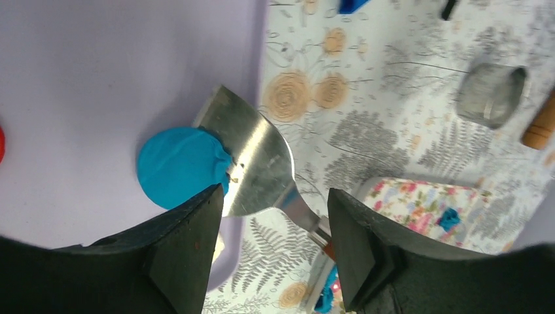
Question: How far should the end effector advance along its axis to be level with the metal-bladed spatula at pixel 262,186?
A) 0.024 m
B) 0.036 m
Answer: A

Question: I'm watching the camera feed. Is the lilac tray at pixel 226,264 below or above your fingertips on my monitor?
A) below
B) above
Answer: A

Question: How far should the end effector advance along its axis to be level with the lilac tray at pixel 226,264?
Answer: 0.009 m

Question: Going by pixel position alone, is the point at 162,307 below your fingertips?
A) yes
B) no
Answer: A

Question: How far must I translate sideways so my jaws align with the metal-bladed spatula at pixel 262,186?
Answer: Left: 0.008 m

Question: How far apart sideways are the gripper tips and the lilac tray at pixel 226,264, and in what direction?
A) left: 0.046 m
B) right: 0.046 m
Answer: A

